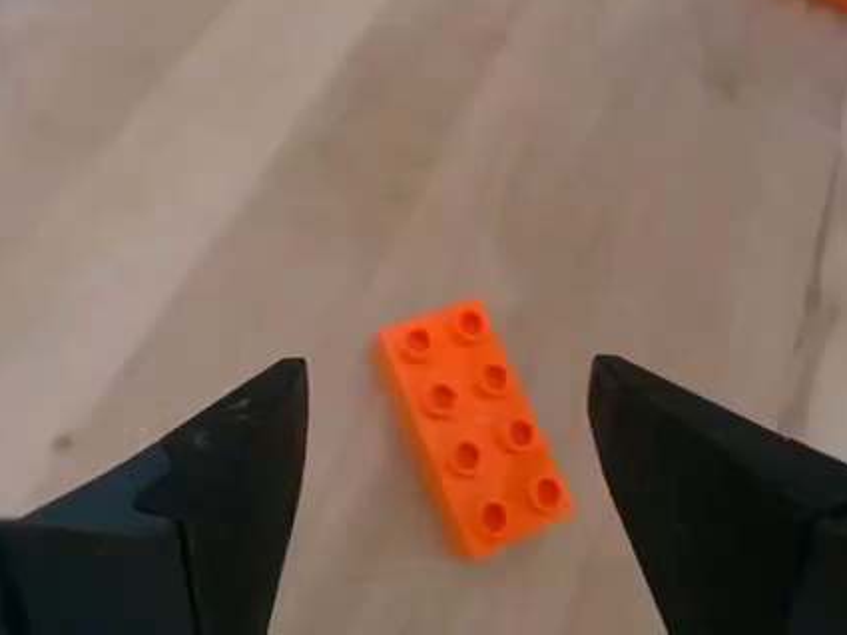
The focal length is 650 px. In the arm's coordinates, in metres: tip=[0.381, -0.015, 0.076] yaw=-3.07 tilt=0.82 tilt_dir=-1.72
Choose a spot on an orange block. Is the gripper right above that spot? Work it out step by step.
Orange block: pixel (491, 474)
Where the gripper would land: (358, 469)
Gap right in the image: about 0.031 m
Gap up in the image: about -0.004 m
Image right, in the arm's axes = (cos(yaw), sin(yaw)) = (cos(-3.07), sin(-3.07)) = (-0.997, -0.072)
Image up, in the arm's axes = (-sin(yaw), cos(yaw)) = (0.072, -0.997)
Move = gap right * image right + gap up * image up = 0.031 * (-0.997, -0.072) + (-0.004) * (0.072, -0.997) = (-0.031, 0.002) m
Goal = tip + move = (0.381, -0.015) + (-0.031, 0.002) = (0.350, -0.013) m
Length of the move = sqrt((-0.031)^2 + 0.002^2) = 0.031 m
Lined up (within 0.02 m)? 0.031 >= 0.02, so no
